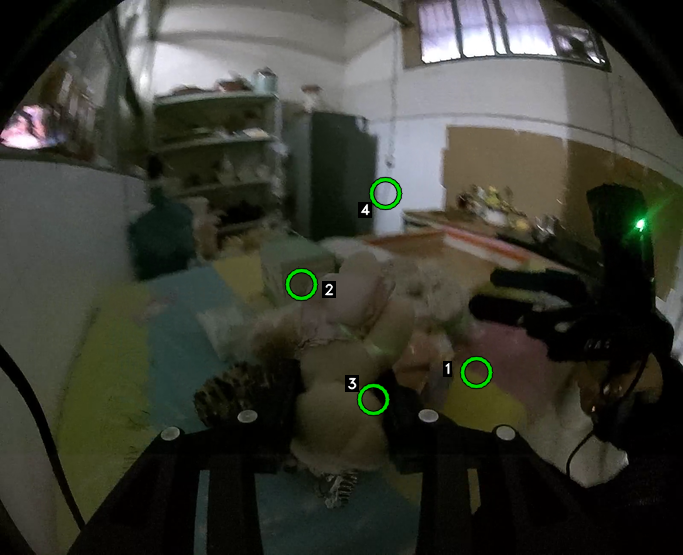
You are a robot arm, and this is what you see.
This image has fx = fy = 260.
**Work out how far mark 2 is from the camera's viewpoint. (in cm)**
about 27.9 cm

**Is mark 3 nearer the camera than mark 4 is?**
yes

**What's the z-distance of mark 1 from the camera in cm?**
about 20.9 cm

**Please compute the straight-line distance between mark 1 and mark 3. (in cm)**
about 17.2 cm

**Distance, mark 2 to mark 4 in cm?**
about 221.7 cm

